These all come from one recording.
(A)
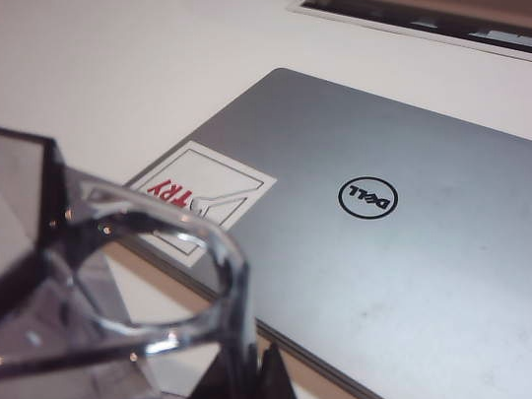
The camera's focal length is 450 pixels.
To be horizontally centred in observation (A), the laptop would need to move left.
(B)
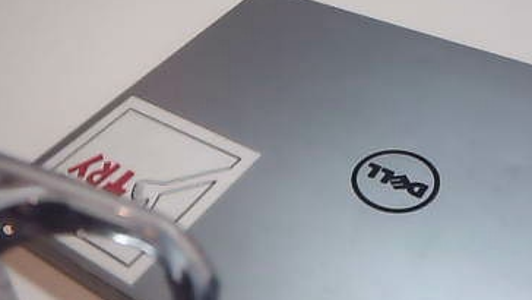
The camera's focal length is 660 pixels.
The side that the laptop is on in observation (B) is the right.
